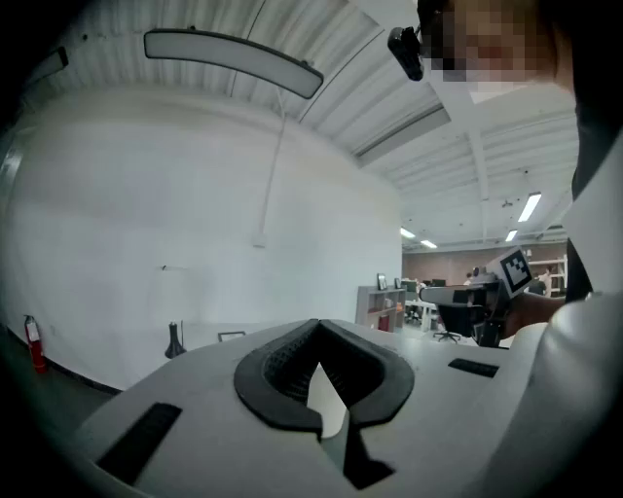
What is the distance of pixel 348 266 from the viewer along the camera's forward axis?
140.8 centimetres

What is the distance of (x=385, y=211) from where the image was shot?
1.891m

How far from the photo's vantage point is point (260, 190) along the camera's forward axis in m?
1.016

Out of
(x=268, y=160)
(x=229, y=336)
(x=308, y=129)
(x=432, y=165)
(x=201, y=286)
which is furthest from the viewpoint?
(x=432, y=165)

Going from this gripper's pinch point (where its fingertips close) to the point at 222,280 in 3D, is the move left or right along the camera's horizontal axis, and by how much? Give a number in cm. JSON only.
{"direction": "left", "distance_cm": 60.4}

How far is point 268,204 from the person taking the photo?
1043 millimetres

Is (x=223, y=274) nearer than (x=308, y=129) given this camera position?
Yes

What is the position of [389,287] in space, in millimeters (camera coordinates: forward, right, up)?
(1776, 962, -516)

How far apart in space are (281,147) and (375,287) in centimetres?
172.7

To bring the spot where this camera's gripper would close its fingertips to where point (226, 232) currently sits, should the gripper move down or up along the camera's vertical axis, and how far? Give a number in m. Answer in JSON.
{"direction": "up", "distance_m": 0.152}

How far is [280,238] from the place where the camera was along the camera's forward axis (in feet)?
3.532

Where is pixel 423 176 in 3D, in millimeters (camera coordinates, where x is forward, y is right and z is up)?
(1783, 1604, 1066)

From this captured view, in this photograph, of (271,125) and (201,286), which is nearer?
(201,286)

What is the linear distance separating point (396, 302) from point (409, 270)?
416.3 cm

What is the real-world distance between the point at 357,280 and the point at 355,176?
1.193m

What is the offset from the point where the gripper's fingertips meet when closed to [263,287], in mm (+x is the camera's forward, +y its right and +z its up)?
(864, -373, -221)

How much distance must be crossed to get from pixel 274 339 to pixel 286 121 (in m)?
1.730

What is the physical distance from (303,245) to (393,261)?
4.529 feet

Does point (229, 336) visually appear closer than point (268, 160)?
Yes

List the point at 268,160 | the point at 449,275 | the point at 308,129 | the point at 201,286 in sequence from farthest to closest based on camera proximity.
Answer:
the point at 449,275 → the point at 308,129 → the point at 268,160 → the point at 201,286

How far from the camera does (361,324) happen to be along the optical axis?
1.335 m

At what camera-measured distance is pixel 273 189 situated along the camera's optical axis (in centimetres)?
107.0

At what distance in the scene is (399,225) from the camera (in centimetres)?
207.3

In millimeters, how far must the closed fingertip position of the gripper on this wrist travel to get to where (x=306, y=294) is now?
1084

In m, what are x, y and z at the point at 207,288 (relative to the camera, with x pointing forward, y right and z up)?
(0.785, -0.674, -0.253)

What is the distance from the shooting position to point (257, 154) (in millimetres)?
1015

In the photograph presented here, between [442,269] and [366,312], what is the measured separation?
4882 mm
